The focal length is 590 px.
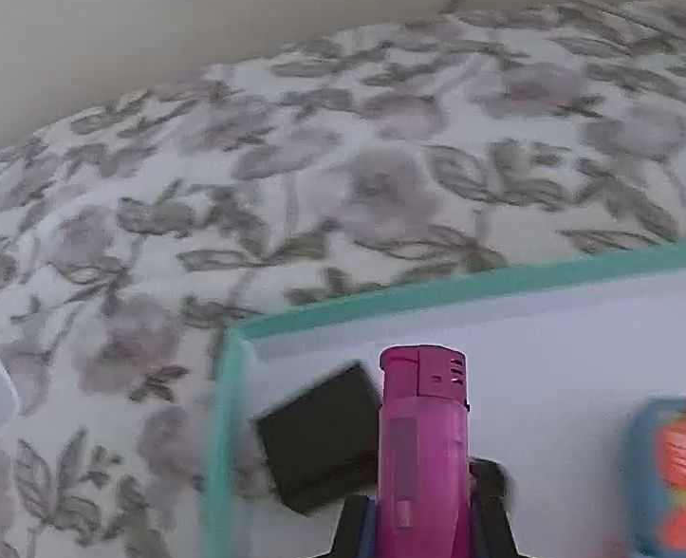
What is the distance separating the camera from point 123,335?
315 mm

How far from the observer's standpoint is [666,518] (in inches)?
5.67

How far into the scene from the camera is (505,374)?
0.234 meters

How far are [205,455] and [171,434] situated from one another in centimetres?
2.5

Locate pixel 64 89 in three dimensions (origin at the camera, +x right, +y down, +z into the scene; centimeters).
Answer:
(-29.2, -20.3, 53.8)

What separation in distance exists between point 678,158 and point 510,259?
123mm

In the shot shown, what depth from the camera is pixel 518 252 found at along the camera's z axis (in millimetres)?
275

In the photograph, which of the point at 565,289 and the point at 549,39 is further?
the point at 549,39

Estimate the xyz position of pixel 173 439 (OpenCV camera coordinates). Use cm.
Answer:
(-8.3, 7.5, 26.5)

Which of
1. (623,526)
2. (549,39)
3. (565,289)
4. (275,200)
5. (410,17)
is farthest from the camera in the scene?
(410,17)

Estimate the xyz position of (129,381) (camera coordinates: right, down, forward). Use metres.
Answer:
(-0.116, 0.051, 0.296)

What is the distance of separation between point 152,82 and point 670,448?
532mm

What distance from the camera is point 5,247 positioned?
422mm

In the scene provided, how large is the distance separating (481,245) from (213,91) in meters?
0.284

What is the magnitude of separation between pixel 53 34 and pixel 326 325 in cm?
45.7

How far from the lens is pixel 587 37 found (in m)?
0.378

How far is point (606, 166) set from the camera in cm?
29.4

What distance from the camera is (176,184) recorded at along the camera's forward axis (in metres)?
0.389

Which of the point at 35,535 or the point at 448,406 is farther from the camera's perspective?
the point at 35,535

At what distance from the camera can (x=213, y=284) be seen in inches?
11.99

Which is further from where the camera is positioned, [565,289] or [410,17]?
[410,17]

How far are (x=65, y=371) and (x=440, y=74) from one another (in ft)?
1.007

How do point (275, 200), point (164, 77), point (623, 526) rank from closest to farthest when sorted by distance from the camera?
point (623, 526)
point (275, 200)
point (164, 77)
